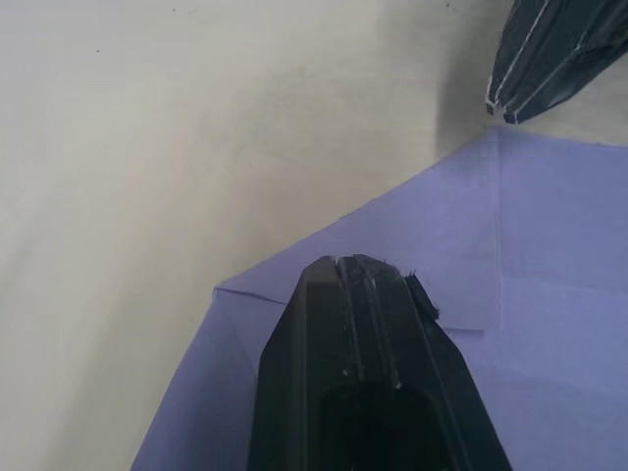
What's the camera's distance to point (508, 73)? 0.091 m
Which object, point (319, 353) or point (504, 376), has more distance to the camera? Point (504, 376)
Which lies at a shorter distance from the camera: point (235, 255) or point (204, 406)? Point (204, 406)
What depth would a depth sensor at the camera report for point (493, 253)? 0.096 m
